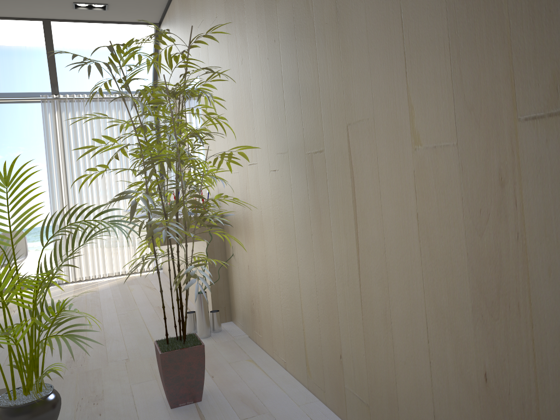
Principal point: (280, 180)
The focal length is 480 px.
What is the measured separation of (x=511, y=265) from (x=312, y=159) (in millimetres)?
1037

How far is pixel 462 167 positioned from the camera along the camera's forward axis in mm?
1227

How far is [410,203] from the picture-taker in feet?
4.71

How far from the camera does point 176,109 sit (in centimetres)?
473

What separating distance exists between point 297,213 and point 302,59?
684 millimetres

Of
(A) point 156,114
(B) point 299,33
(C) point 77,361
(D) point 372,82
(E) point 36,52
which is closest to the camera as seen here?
(D) point 372,82

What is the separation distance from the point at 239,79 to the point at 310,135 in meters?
0.99

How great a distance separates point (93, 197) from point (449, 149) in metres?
4.88

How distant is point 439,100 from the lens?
1284 mm

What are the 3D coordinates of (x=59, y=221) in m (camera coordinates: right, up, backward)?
(-2.43, -0.44, -5.33)

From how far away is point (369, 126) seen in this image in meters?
1.60

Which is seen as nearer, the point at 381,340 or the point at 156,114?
the point at 381,340

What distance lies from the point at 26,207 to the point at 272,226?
46.3 feet

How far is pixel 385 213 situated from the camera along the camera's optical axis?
1.56 meters

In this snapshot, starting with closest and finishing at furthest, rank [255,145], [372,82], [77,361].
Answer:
[372,82]
[255,145]
[77,361]

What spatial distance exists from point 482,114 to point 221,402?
5.71 feet

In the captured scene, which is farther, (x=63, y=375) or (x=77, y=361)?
(x=77, y=361)

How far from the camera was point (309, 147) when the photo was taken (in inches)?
80.4

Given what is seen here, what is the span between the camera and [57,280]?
531 cm

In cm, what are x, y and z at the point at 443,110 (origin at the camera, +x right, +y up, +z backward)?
(43, 19, -127)

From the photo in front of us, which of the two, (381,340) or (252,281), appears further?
(252,281)

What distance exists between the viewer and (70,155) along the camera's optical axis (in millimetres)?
5403

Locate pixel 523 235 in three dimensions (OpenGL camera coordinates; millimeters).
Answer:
(539, -122, -1073)
